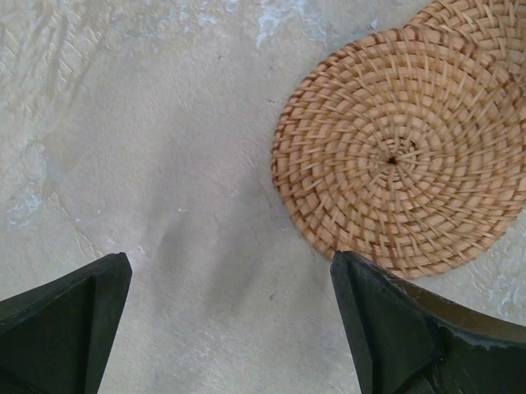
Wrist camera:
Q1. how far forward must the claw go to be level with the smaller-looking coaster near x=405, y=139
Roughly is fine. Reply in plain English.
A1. Only counting the approach direction, the smaller-looking coaster near x=405, y=139 is forward of the fingertip plane by 5 centimeters.

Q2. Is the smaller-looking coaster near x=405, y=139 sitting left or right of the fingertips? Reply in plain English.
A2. Relative to my fingers, the smaller-looking coaster near x=405, y=139 is on my right.

